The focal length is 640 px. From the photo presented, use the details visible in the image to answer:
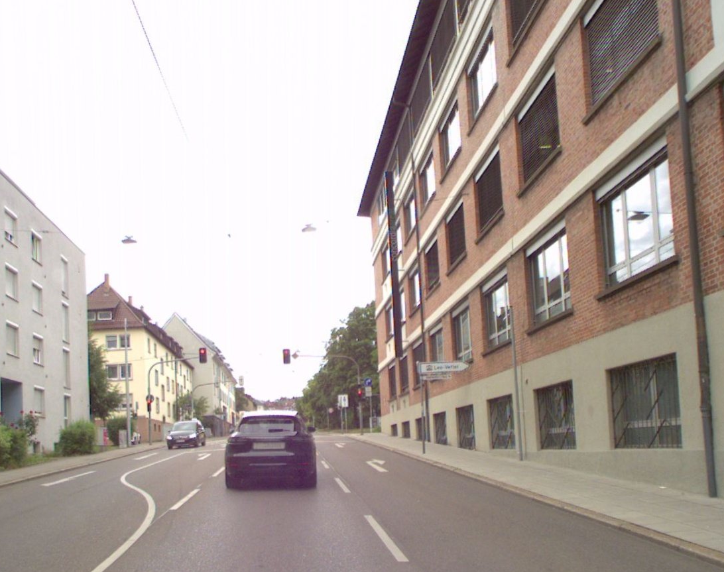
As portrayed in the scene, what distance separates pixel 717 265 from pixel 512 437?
399 inches

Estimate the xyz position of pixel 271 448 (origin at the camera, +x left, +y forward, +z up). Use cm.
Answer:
(186, 1251, -321)

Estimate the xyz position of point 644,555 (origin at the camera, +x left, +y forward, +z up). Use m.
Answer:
(-2.99, 6.92, -2.85)

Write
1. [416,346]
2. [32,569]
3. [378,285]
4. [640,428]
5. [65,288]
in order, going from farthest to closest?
[378,285] → [65,288] → [416,346] → [640,428] → [32,569]

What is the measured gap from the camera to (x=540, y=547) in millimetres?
7125

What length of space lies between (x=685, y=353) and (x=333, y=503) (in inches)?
244

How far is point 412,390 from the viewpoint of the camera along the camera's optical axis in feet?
109

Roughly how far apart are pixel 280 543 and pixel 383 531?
1489 mm

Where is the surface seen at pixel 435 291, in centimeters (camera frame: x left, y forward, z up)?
(-290, 2839, -36)

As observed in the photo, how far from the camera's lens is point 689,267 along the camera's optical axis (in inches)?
445

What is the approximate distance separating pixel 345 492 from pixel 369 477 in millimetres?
3029

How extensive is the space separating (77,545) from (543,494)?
782 centimetres

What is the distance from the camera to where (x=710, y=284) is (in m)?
10.8

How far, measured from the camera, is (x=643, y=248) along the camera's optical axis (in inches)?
608

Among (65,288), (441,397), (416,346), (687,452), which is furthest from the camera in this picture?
(65,288)

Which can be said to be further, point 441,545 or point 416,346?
point 416,346

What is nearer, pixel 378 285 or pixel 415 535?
pixel 415 535

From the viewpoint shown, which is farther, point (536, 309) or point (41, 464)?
point (41, 464)

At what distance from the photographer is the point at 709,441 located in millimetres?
10243

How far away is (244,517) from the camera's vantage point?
9172mm

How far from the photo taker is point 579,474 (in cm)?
1359

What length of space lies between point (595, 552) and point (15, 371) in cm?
2911

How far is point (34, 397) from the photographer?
3082 cm
